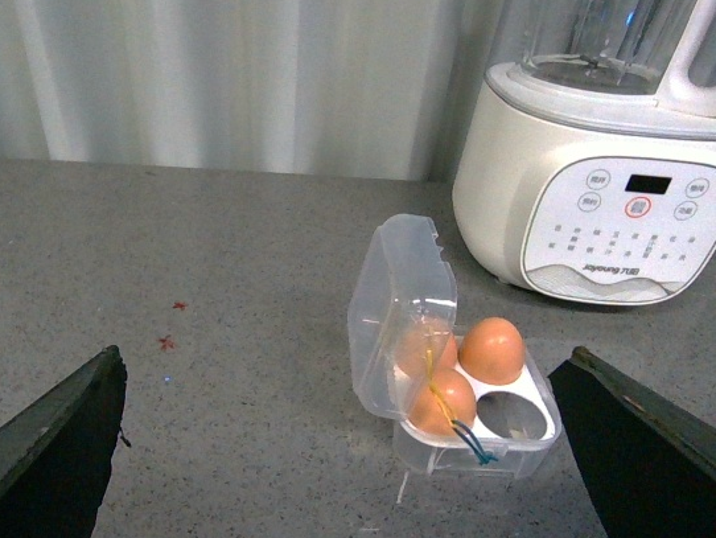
the egg at column 492, row 353 fingertip range: 27.3 cm.
